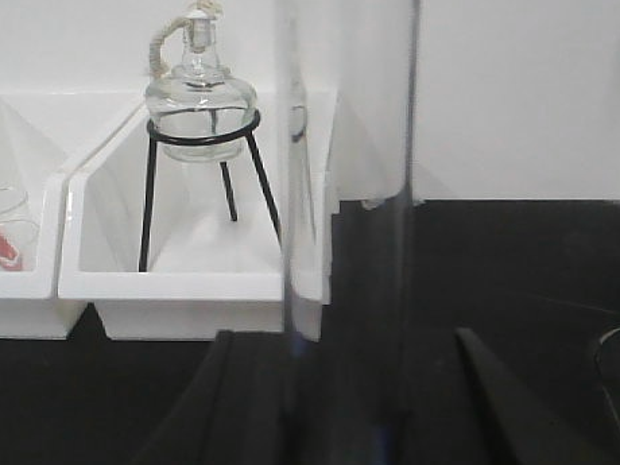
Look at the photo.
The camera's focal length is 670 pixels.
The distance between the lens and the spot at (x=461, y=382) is 97 millimeters.
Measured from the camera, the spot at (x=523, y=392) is 91 millimeters away.
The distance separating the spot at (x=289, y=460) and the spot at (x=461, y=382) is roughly 28 millimeters.
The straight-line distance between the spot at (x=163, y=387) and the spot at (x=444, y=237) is 263 millimeters.
